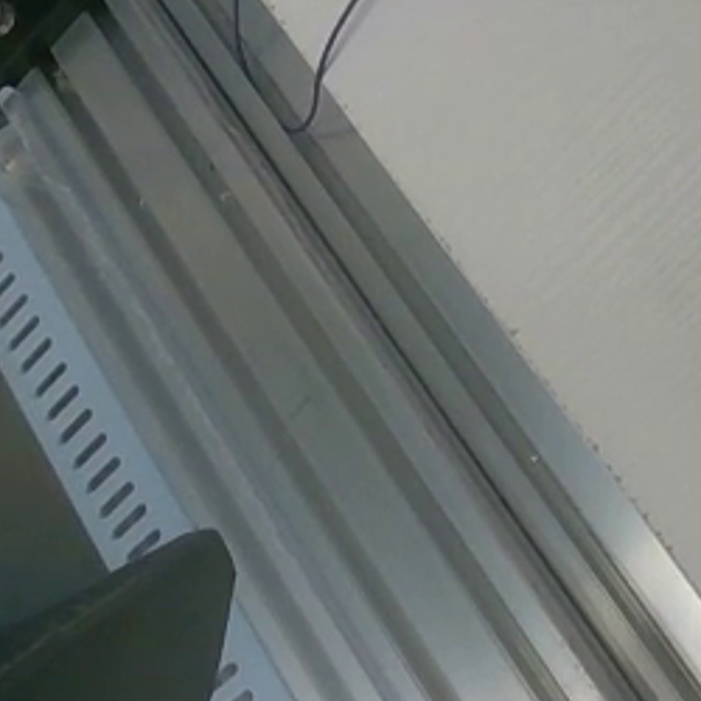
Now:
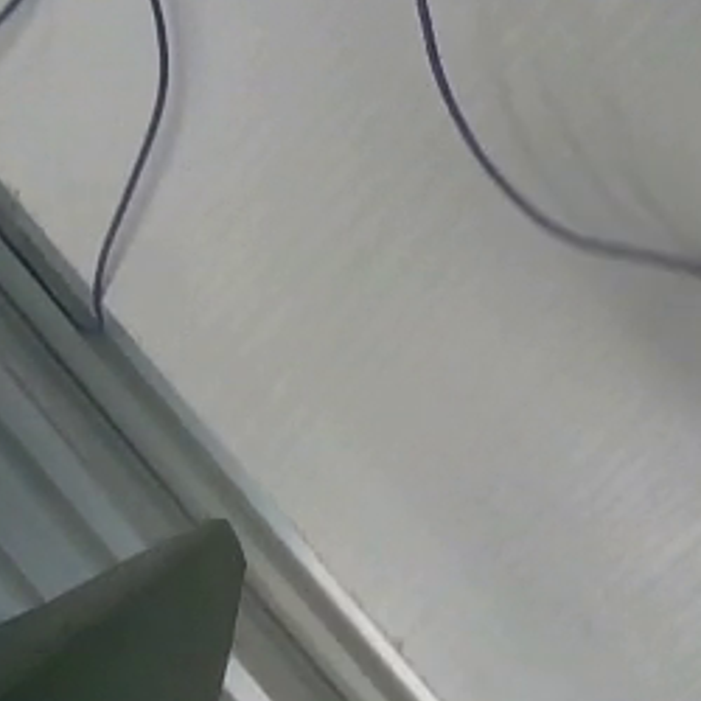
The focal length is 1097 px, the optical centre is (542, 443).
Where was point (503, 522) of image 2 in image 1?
[610, 212]
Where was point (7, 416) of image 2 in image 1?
[228, 165]
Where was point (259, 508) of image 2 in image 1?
[416, 221]
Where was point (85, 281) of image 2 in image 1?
[310, 67]
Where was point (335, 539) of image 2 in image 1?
[473, 239]
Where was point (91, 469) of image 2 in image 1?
[286, 203]
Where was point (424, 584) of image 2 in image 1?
[541, 268]
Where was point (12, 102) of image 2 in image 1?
out of view
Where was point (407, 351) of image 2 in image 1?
[552, 89]
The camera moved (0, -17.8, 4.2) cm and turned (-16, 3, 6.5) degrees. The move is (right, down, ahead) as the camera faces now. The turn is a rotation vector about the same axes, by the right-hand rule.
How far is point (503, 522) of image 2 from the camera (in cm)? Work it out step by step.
In image 1: (610, 212)
Lens distortion: small
With the camera's turn undone = (610, 212) rotated by (16, -3, -6.5) degrees = (508, -140)
Shift in y = -140 - 522 = -662 px
Pixels from centre = -140 - 443 = -583 px
Depth = (focal length · move down - pixels from centre · move ahead) / shift = (1097 · (-17.8) - (-583) · 4.2) / (-662) = (-19526.6 - (-2448.6)) / (-662) = -17078 / (-662) = 25.8 cm
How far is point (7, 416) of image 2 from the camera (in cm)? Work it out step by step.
In image 1: (228, 165)
Lens distortion: small
With the camera's turn undone = (228, 165) rotated by (16, -3, -6.5) degrees = (71, -156)
Shift in y = -156 - 416 = -572 px
Pixels from centre = -156 - 443 = -599 px
Depth = (focal length · move down - pixels from centre · move ahead) / shift = (1097 · (-17.8) - (-599) · 4.2) / (-572) = (-19526.6 - (-2515.8)) / (-572) = -17010.8 / (-572) = 29.7 cm
